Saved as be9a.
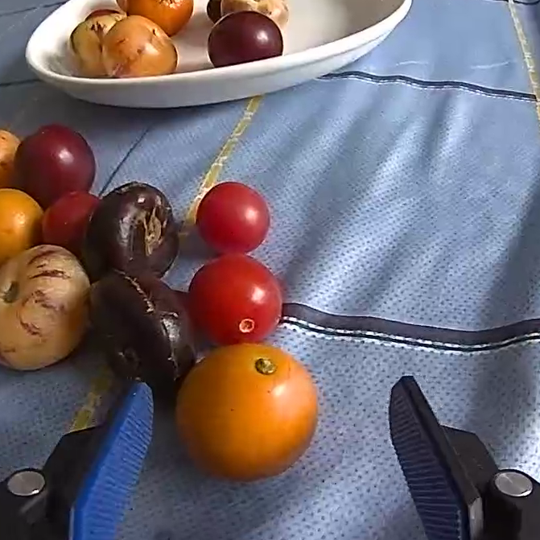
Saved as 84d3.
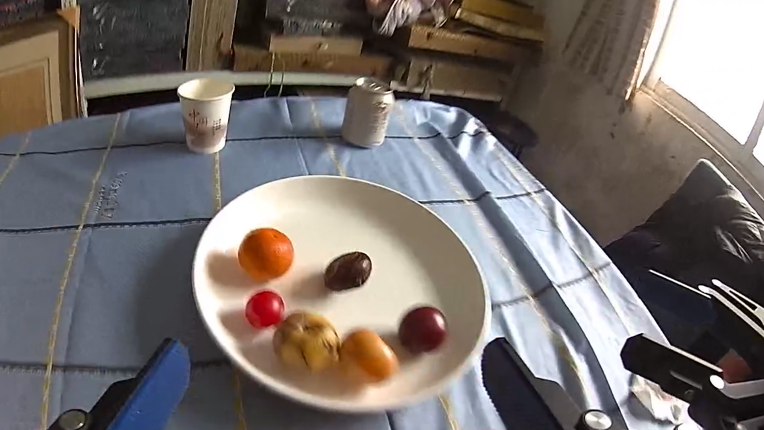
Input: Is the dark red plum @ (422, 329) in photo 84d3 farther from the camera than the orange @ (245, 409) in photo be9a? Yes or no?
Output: Yes.
